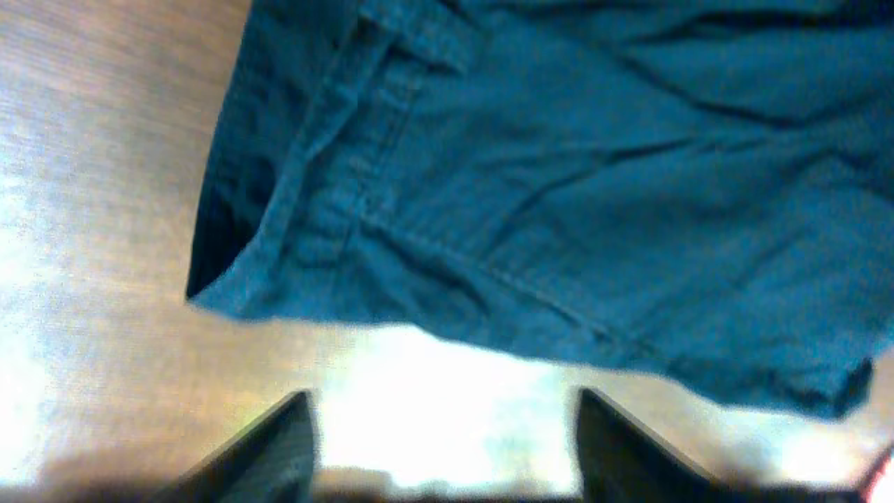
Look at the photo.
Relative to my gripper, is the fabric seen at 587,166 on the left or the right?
Right
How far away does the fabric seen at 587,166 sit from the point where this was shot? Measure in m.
0.170 m
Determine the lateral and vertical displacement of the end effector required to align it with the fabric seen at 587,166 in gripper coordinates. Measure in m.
Right by 0.053 m; up by 0.026 m
